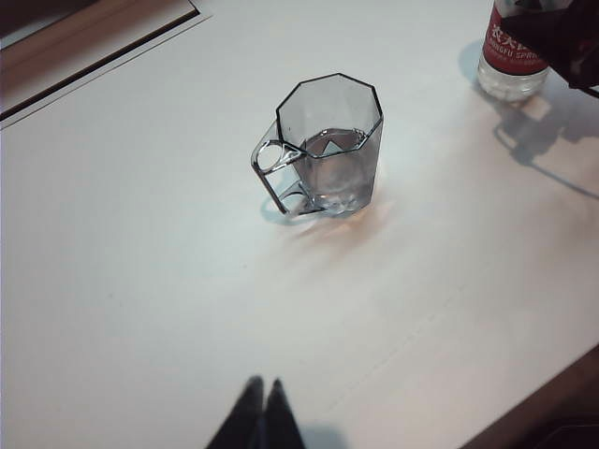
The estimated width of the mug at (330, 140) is 8.9 centimetres.
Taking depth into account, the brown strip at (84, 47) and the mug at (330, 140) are 39.6 centimetres apart.
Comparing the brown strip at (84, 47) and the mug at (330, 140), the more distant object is the brown strip.
